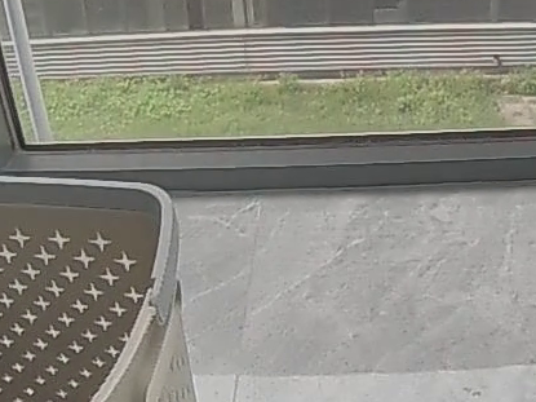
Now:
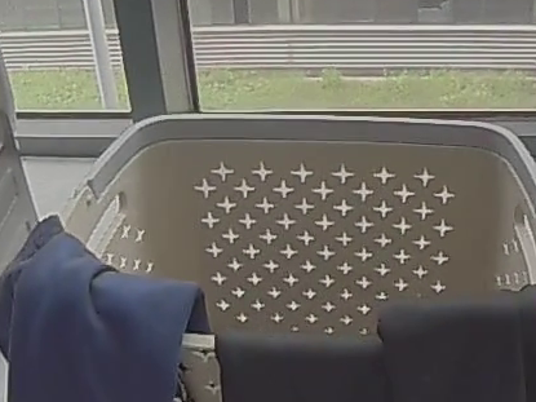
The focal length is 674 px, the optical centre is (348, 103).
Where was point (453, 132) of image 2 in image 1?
[118, 195]
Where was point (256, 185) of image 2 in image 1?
out of view
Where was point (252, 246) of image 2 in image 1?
out of view
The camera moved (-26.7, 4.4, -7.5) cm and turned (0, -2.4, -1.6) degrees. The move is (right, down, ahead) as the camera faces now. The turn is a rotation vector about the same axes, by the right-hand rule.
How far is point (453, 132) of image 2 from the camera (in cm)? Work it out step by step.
Same point in image 1: (118, 195)
Lens distortion: too large to triangulate
Estimated depth ≈ 62.2 cm
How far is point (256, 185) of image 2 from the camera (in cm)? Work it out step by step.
Same point in image 1: out of view, so can't triangulate
Estimated depth ≈ 66.4 cm
